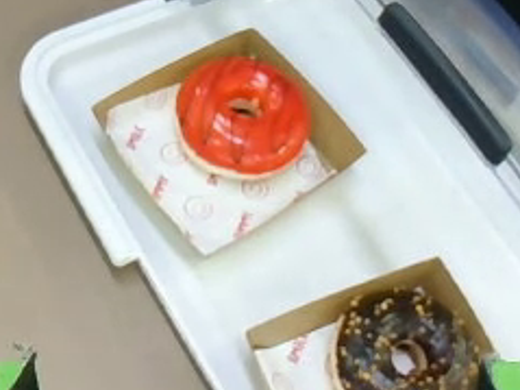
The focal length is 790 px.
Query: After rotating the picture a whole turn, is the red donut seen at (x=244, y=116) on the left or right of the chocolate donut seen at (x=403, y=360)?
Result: Left.
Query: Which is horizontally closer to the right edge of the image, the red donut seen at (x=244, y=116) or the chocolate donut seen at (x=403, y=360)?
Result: The chocolate donut.
